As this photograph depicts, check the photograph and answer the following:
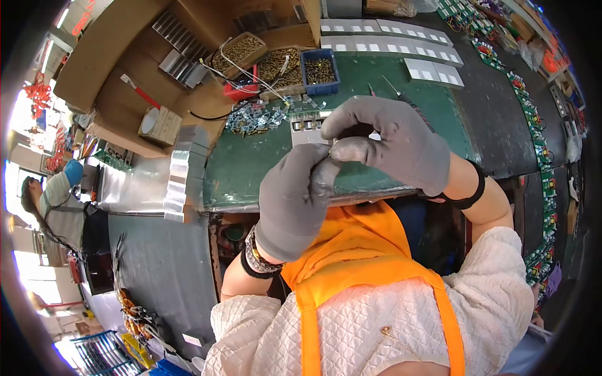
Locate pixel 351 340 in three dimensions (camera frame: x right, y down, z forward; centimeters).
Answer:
(5.3, 16.7, 14.5)

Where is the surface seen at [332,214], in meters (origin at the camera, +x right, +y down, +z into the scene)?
(0.102, 0.109, 0.621)

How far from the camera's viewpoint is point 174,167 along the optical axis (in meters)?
0.453

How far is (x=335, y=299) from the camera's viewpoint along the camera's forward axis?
21.0 cm

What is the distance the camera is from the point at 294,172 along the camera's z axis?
16.8 cm

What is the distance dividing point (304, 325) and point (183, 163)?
0.468 m

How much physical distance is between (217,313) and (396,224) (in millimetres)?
508

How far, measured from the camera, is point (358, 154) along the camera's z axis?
16.6 cm

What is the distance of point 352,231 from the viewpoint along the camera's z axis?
0.543 meters

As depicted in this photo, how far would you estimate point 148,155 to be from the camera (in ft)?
1.832

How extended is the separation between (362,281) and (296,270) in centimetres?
34.6

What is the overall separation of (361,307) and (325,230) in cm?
38.7

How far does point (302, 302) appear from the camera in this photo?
0.731 feet

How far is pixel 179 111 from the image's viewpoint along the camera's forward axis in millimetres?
562

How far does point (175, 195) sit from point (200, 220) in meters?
0.105

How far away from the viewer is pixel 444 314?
5.38 inches

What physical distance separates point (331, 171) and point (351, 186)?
0.877 ft

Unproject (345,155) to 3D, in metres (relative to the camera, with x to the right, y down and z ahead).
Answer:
(0.040, -0.023, 0.169)
